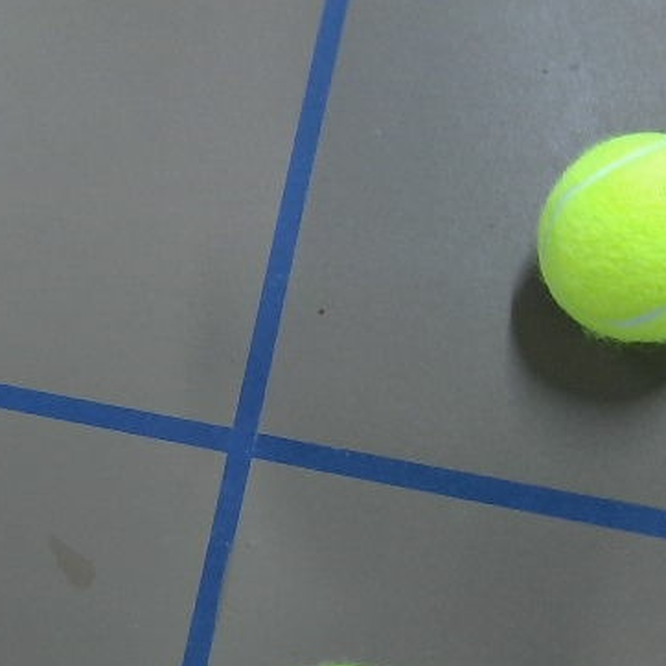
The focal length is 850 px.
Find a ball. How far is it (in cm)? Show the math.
Position in the image: (650, 219)
Edge pixels: (648, 133), (648, 341)
Size in the image = 341 − 133 = 208 px
Actual size ≈ 6.7 cm
Depth = focal length × actual size / size in the image = 850 × 6.7 / 208 = 27.4 cm
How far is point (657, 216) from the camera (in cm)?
25.9
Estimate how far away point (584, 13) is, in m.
0.342
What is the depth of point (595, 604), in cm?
30.5
